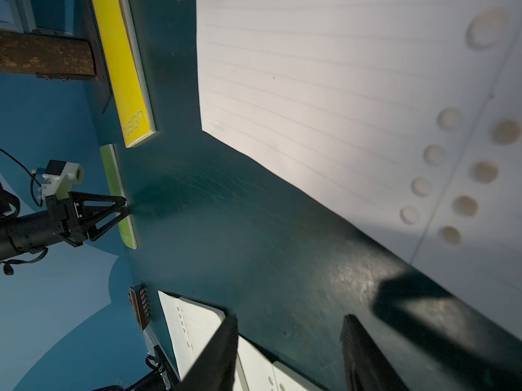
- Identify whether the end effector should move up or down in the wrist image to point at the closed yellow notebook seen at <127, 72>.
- up
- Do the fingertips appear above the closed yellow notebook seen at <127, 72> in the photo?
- no
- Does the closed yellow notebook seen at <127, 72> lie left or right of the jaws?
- left
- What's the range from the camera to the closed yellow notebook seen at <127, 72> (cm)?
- 26.8 cm
